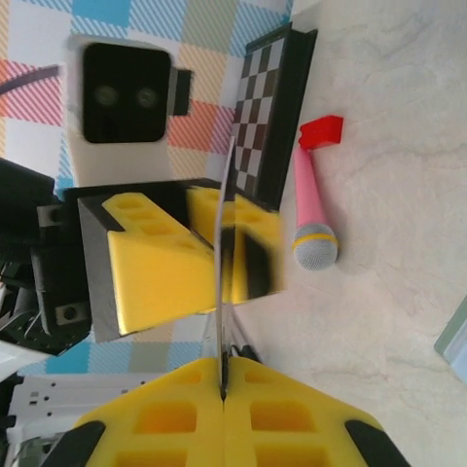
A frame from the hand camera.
Determine how far the end effector tips are from the red block located at (321, 131). -> Approximately 42.5 centimeters.
Find the depth of the pink toy microphone located at (309, 209). -> Approximately 45.6 centimeters.
